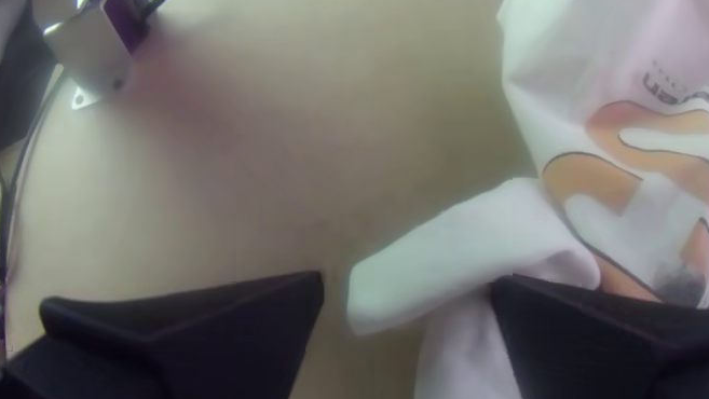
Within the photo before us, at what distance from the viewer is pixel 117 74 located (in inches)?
8.17

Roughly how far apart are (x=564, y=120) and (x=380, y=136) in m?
0.089

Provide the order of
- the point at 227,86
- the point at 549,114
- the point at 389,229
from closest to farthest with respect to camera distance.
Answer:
the point at 549,114
the point at 389,229
the point at 227,86

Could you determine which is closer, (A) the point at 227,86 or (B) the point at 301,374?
(B) the point at 301,374

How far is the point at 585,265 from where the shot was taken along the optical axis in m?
0.100

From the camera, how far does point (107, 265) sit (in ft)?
0.529

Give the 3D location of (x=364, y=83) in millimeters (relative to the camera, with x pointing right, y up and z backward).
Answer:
(4, 62, -194)

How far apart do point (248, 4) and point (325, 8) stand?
58 mm

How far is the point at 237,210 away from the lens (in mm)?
169

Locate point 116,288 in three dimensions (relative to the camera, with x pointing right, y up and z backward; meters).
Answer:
(-0.123, -0.045, -0.157)

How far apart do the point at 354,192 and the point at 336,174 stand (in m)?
0.013

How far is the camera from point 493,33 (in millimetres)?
207

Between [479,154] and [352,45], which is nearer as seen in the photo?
[479,154]

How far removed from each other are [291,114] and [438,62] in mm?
88

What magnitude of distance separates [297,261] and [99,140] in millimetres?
156

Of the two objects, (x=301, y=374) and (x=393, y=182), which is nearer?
(x=301, y=374)

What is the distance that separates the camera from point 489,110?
0.600ft

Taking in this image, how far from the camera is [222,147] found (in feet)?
0.603

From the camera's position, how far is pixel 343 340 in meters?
0.143

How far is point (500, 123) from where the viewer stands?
179 millimetres

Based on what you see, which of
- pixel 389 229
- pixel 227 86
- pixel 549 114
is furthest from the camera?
pixel 227 86

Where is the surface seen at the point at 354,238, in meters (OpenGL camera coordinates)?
(0.000, -0.017, -0.160)

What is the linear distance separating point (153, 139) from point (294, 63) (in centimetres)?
9.3
